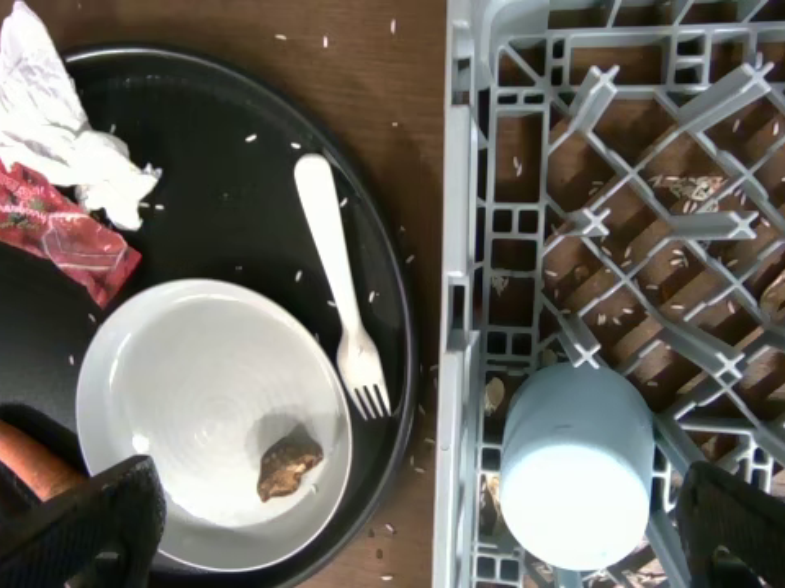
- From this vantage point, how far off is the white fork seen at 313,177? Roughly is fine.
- 307mm
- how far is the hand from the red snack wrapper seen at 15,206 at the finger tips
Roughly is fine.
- 368mm
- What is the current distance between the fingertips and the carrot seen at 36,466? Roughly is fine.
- 371mm
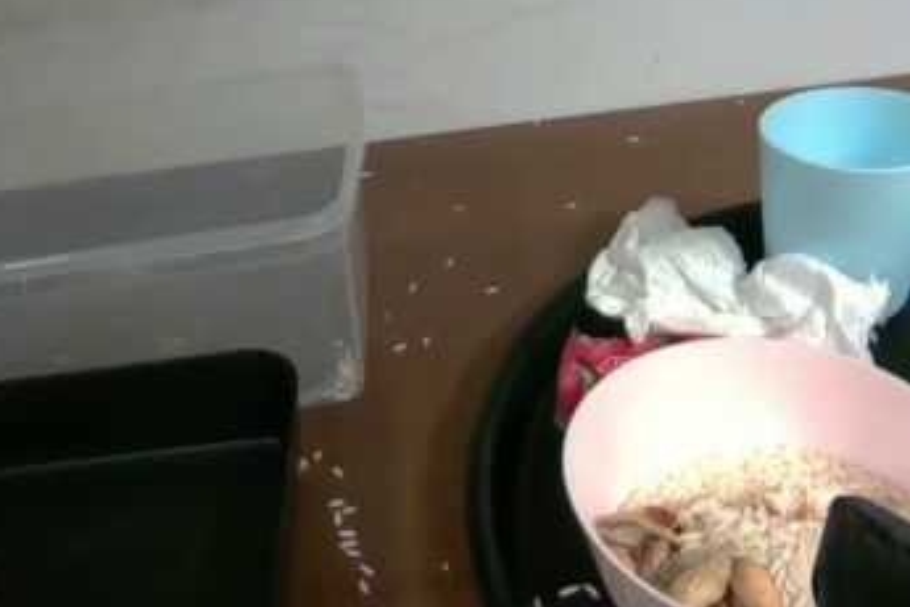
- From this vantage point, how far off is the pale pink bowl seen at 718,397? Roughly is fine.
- 300mm
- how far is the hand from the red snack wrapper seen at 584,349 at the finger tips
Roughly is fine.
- 277mm
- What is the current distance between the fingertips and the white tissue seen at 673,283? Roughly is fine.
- 308mm
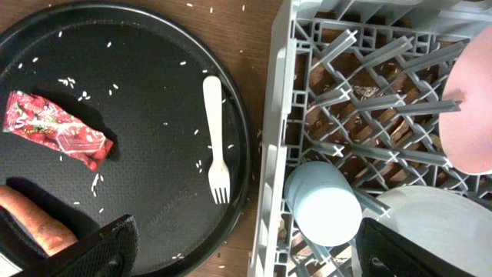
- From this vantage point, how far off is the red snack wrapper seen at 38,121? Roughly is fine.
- 303mm
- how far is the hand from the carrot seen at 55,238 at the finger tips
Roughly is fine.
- 312mm
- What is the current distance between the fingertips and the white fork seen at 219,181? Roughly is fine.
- 223mm
